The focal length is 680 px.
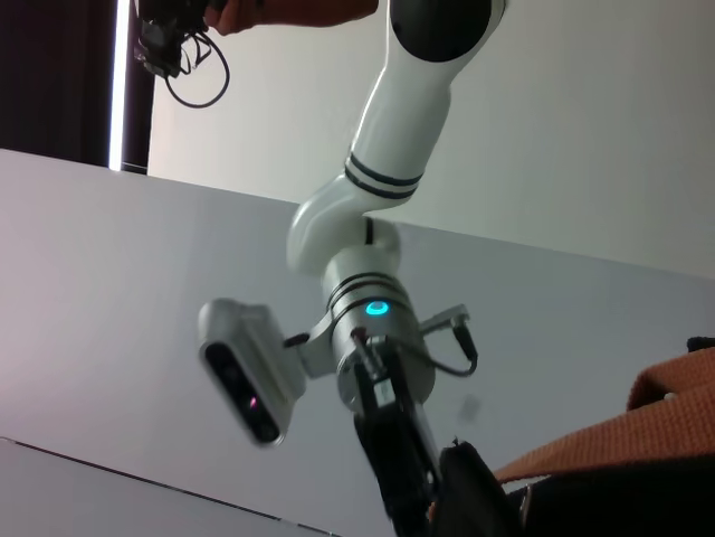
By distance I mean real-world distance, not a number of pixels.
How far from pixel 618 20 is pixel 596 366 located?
1383mm

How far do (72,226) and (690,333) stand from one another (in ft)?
2.49

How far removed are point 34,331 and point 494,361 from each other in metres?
0.60

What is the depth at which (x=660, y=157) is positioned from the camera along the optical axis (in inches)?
71.98

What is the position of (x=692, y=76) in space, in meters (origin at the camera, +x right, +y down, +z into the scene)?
(0.892, -0.509, 1.793)

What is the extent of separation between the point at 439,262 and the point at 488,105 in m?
1.24

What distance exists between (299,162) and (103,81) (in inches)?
63.09

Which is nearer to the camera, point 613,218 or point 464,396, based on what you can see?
point 464,396

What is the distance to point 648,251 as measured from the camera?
186.5 cm

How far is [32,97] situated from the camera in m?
2.97

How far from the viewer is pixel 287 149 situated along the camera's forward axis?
2.09m

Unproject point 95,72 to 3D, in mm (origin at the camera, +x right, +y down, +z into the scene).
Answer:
(-1178, -925, 3182)

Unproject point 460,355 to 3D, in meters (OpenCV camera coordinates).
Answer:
(0.130, 0.098, 0.801)

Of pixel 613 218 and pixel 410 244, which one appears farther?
pixel 613 218

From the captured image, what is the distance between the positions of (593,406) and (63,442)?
66.9 cm

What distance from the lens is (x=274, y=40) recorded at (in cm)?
207.5

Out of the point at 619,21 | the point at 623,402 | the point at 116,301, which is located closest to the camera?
the point at 623,402

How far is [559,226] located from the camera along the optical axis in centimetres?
190.9

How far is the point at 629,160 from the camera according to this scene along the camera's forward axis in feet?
6.06

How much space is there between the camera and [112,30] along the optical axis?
127.37 inches

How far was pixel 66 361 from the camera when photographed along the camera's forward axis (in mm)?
902

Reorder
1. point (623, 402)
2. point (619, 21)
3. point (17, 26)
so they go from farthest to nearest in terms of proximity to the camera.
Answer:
point (17, 26) → point (619, 21) → point (623, 402)

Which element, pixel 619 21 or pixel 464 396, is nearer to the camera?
pixel 464 396
